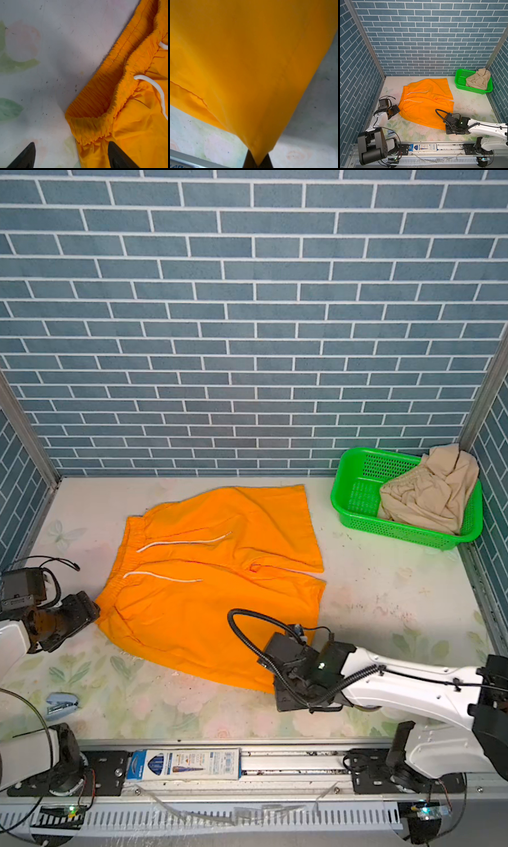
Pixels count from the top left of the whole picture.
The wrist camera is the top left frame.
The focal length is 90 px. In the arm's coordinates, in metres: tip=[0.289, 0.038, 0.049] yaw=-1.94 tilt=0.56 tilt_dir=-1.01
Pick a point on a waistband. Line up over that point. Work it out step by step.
Waistband: at (108, 93)
Going straight down, the gripper lands at: (60, 129)
Gap right in the picture ≈ 0.074 m
Gap up in the picture ≈ 0.046 m
Picture right, in the arm's axes = (cos(yaw), sin(yaw)) = (cos(-1.94), sin(-1.94)) = (-0.361, -0.933)
Picture up, in the arm's axes = (-sin(yaw), cos(yaw)) = (0.933, -0.361)
Move = gap right × picture right + gap up × picture up = 0.074 × (-0.361, -0.933) + 0.046 × (0.933, -0.361) = (0.016, -0.086) m
Target = tip + move = (0.289, 0.038) + (0.016, -0.086) = (0.305, -0.048) m
Length of the move = √(0.016² + (-0.086)²) = 0.087 m
Lined up to begin with (within 0.02 m)? 0.087 ≥ 0.02, so no
